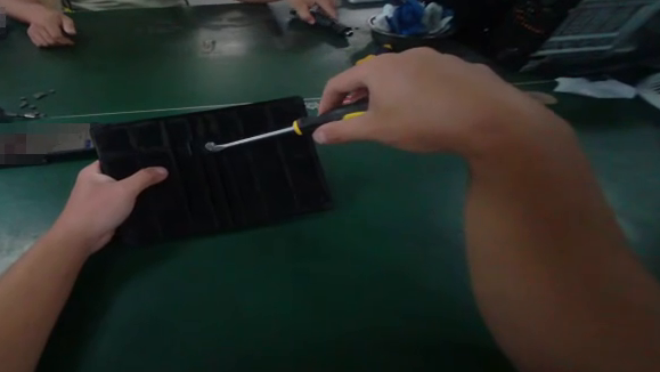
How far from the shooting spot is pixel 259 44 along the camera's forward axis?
0.837 metres

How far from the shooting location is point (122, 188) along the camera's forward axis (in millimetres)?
291

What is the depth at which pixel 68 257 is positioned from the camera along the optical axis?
25.1cm

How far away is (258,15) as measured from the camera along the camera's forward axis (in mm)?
897

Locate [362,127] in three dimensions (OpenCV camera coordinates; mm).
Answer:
(21, -53, 261)

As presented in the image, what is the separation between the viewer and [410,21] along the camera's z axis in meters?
0.763

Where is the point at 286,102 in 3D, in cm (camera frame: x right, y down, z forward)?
(-4.6, -12.3, 39.7)

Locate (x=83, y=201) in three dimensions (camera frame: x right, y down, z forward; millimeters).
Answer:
(-215, 22, 271)

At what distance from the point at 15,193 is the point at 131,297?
0.767 ft

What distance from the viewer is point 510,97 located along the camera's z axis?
22.6 cm

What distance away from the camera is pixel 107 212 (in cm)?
28.0

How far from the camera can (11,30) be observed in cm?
62.7

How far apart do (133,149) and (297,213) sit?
19.6 centimetres

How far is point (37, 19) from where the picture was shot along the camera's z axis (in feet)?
1.855
